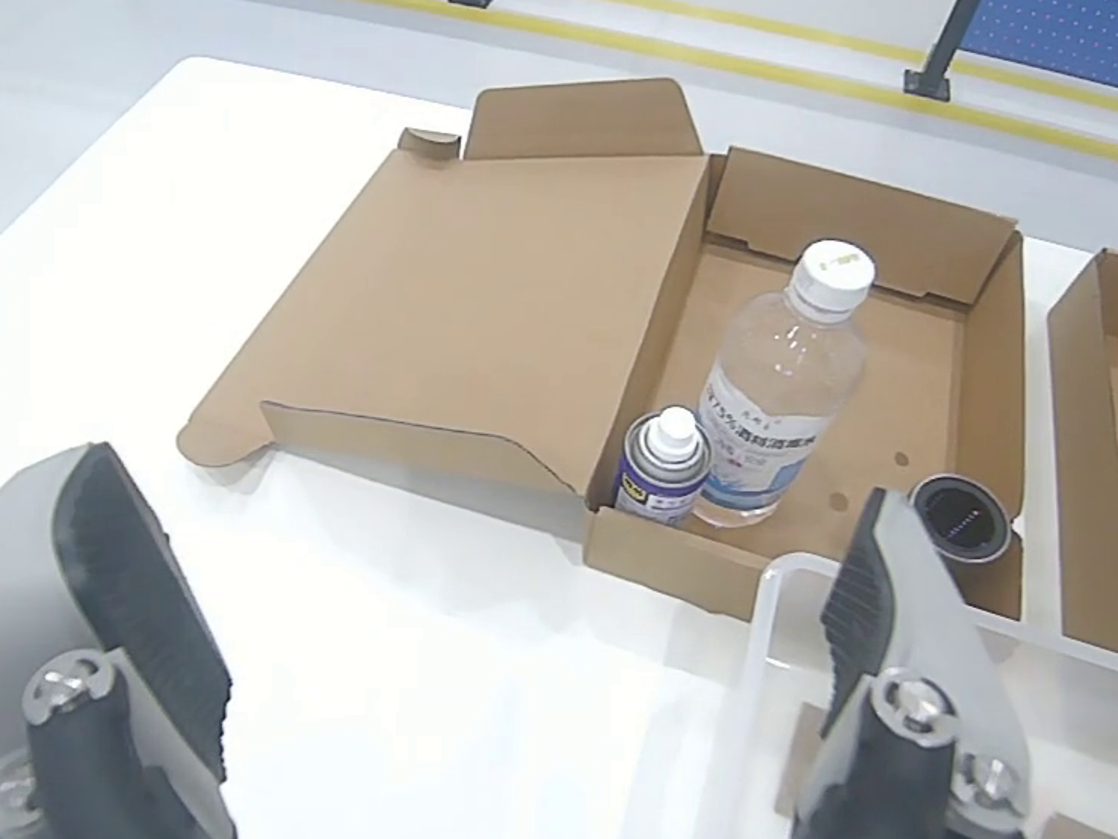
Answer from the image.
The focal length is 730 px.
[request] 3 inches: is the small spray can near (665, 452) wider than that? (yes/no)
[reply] no
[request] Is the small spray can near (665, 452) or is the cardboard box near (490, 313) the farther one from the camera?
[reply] the cardboard box
